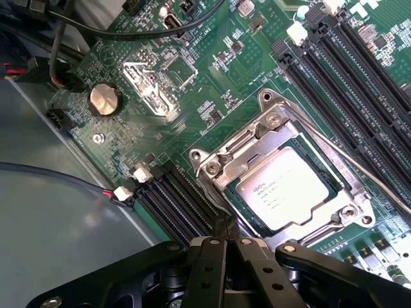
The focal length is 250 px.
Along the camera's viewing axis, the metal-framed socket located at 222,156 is 0.155 m out.
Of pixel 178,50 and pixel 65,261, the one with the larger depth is pixel 178,50.
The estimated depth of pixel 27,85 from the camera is 0.171 m.
